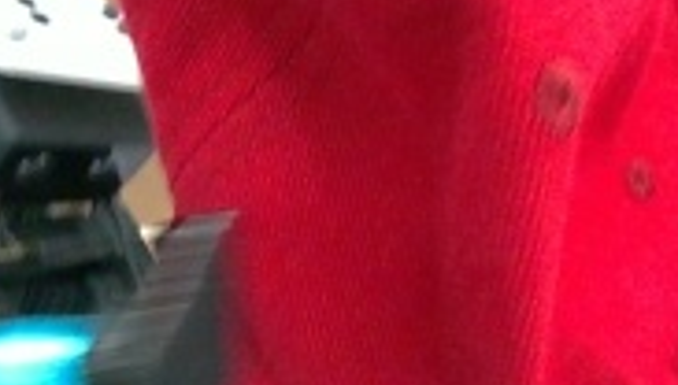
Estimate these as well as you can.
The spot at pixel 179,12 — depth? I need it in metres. Depth: 0.142 metres.
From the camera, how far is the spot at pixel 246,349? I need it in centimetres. Depth: 14.2 centimetres.
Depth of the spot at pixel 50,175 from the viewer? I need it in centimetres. About 20.3 centimetres.
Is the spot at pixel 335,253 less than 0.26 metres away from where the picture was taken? Yep.
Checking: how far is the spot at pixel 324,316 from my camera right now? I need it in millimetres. Somewhere near 134 millimetres.
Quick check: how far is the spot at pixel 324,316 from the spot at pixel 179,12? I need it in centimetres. approx 5.8 centimetres
